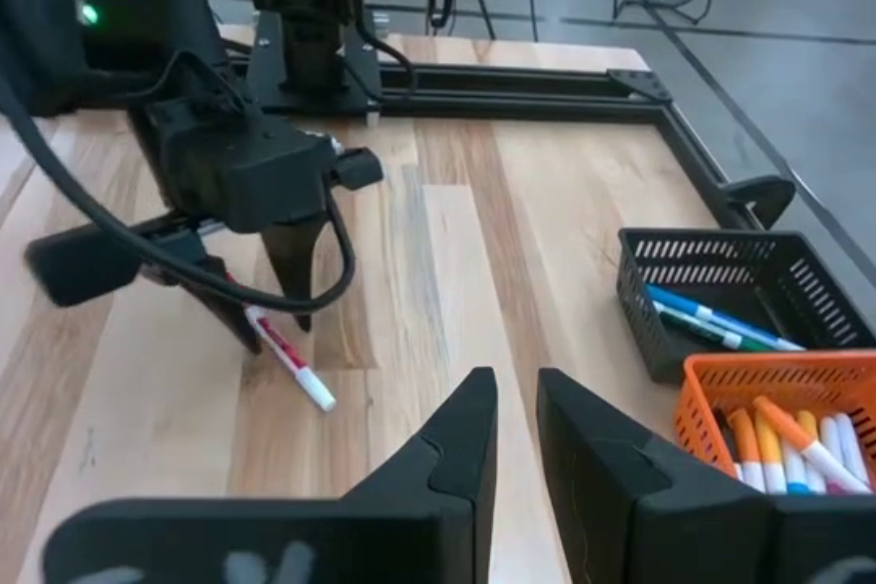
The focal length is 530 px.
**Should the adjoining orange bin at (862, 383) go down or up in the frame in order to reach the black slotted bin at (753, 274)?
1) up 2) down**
1

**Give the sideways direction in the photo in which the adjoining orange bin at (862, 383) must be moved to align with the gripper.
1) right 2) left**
2

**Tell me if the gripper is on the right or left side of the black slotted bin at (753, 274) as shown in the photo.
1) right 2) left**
2

